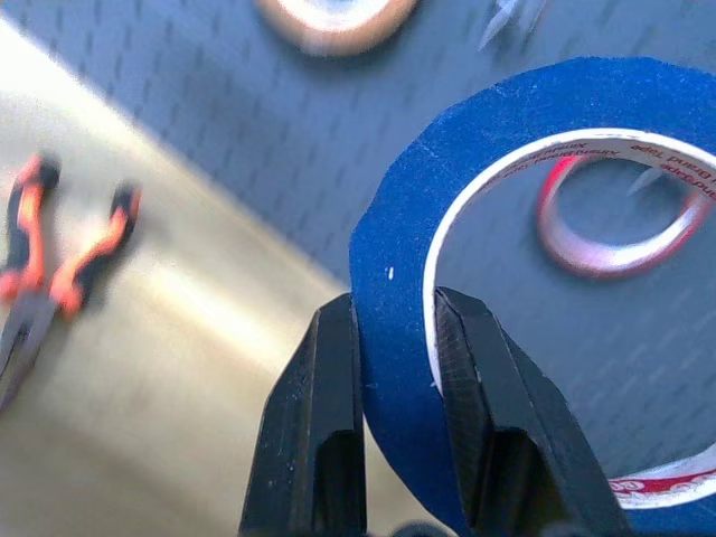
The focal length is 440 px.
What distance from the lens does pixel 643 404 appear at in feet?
0.972

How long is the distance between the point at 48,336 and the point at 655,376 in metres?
0.359

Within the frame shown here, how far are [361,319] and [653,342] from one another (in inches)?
10.68

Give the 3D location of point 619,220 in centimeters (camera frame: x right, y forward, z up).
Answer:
(15.2, 25.0, 2.8)

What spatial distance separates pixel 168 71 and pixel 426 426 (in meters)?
0.281

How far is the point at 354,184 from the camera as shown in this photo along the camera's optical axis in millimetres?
285

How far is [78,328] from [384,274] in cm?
20.2

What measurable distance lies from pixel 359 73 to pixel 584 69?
6.72 inches

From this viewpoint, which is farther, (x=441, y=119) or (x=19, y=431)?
(x=19, y=431)

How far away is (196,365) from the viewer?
25.5 cm

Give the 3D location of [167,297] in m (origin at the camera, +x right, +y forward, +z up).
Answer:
(-0.112, 0.265, -0.017)

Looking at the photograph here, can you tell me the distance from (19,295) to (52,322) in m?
0.020

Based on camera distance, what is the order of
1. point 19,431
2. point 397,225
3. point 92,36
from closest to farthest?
point 397,225 < point 19,431 < point 92,36

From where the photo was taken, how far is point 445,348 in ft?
0.270

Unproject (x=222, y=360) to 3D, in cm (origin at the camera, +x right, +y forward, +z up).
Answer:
(-7.9, 26.5, -5.5)

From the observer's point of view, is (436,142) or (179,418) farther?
(179,418)

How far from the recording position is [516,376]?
0.068m

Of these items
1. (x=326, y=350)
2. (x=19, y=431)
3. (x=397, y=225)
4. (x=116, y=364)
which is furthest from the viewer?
(x=116, y=364)

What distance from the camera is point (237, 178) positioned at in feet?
0.993

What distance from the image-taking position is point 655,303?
266mm

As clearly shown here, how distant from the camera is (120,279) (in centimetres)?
25.2

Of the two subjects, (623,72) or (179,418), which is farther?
(179,418)

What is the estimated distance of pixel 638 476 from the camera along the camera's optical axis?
0.098 meters
